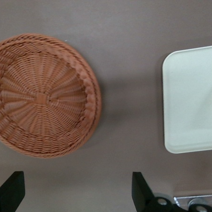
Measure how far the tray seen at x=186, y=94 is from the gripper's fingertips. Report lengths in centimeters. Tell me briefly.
The distance separating the tray seen at x=186, y=94 from the fingertips is 38.9 cm.
